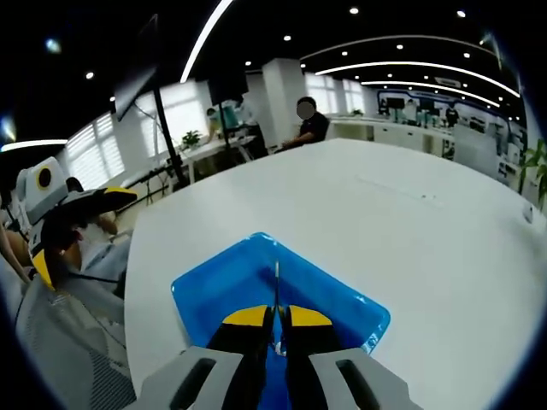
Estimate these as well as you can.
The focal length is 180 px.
From this vantage point, how far off is the point at (387, 93), in meters? Roughly is fine.
About 4.2 m.
Along the viewing direction, how far away is the point at (295, 73), in meters? Roughly is fine.
About 3.0 m.
For this image, determine the depth of the point at (314, 186). Give it in meters. Roughly is fine.
About 0.4 m.
The point at (142, 116) closer than 1 m to the lens? Write 1 for yes and 0 for no.
0
Depth reading at the point at (287, 303), in meters? Roughly is fine.
About 0.2 m.
The point at (201, 169) vs the point at (207, 324): is the first one farther from the camera? Write 1 for yes and 0 for no.
1
